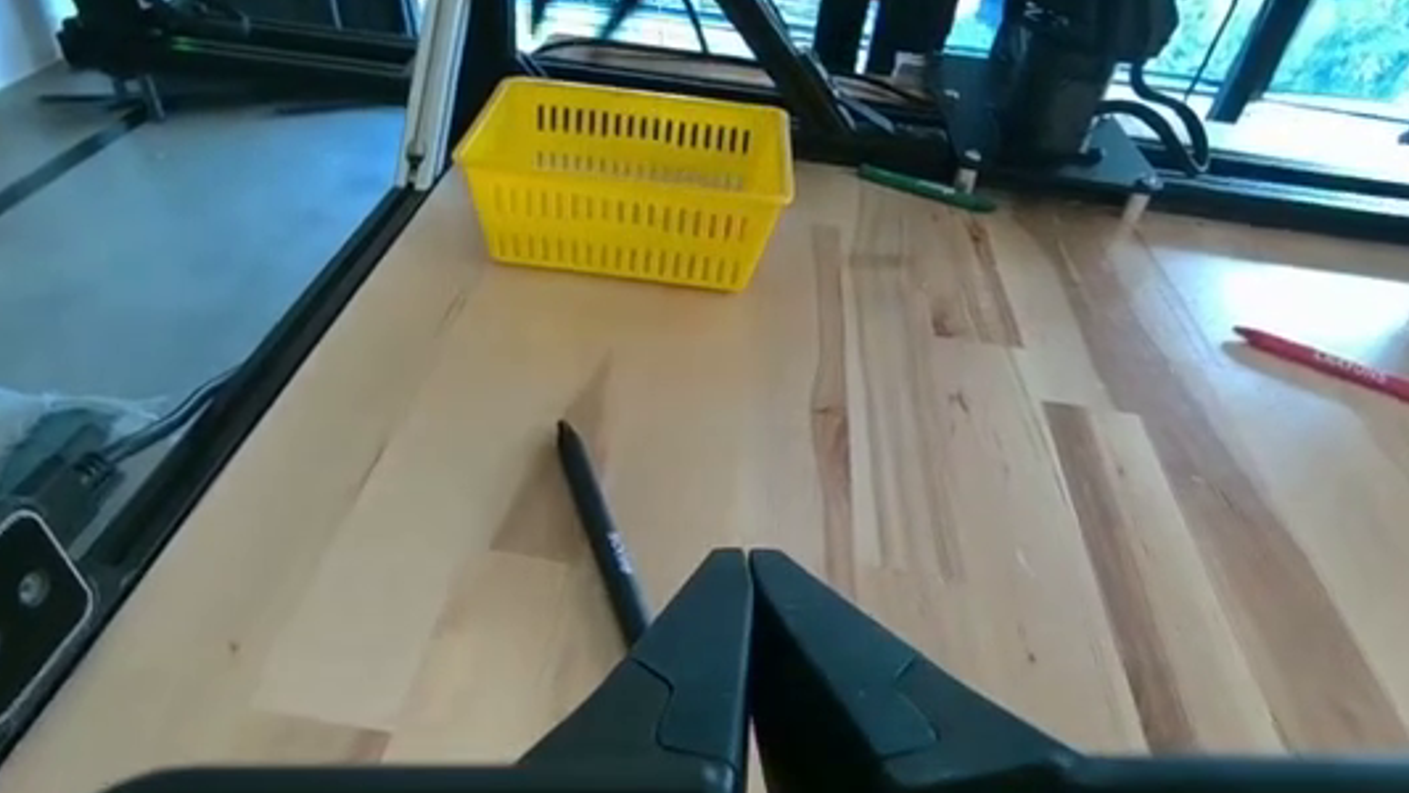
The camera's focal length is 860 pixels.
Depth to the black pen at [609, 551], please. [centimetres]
About 28.4 centimetres
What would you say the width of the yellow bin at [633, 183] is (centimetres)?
About 14.5 centimetres
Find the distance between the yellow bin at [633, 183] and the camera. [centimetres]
About 38.0 centimetres
